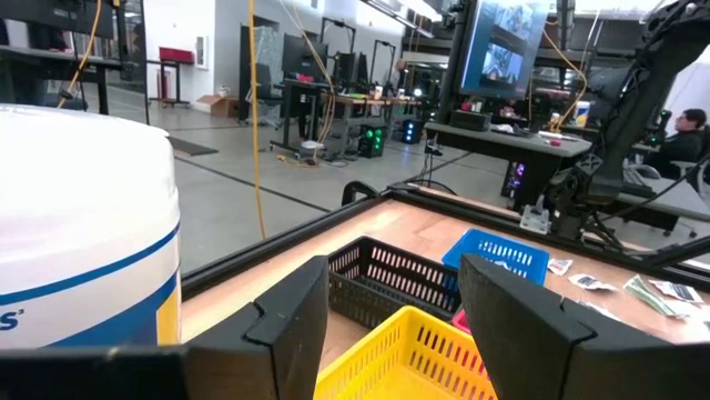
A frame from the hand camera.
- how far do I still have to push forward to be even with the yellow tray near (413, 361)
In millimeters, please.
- 158 mm.
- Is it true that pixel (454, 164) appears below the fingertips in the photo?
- No.
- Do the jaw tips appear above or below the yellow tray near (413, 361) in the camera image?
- Above.
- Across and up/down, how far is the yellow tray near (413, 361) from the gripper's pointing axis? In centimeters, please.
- Right 3.9 cm, then down 18.8 cm.
